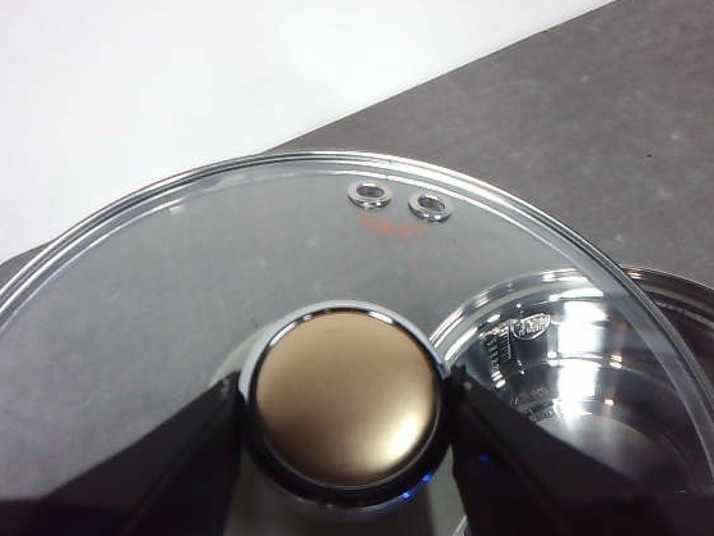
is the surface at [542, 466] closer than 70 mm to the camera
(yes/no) no
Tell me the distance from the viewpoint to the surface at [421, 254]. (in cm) Its depth is about 18.8 cm.
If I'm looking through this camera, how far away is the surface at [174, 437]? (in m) 0.096 m, roughly.
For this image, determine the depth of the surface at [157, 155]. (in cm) The surface at [157, 155] sits about 78.2 cm away.
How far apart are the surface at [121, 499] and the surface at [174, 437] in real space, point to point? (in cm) They're about 1.9 cm apart.
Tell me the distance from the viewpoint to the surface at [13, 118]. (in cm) Approximately 69.0 cm.
